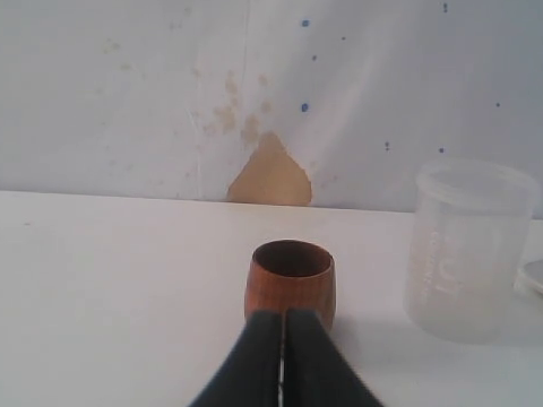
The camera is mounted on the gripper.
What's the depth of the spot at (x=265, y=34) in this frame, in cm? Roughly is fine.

68

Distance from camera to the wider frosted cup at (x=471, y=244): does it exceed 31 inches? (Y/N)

N

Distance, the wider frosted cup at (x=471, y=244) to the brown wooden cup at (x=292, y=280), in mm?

152

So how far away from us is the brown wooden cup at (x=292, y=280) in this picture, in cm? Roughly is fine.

42

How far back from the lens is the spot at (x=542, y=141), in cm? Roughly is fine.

73

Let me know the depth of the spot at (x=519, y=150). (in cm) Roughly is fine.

74

